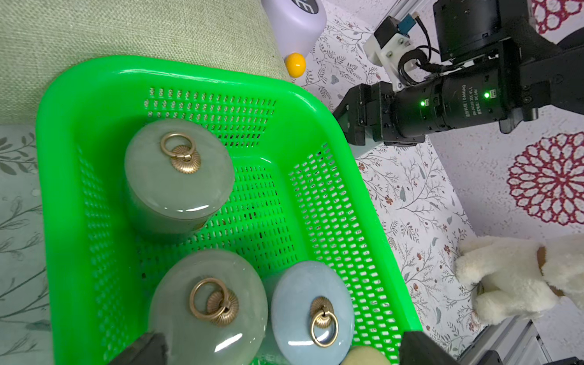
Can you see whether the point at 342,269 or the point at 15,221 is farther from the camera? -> the point at 342,269
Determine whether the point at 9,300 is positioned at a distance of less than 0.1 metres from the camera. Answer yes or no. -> no
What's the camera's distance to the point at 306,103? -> 0.287 metres
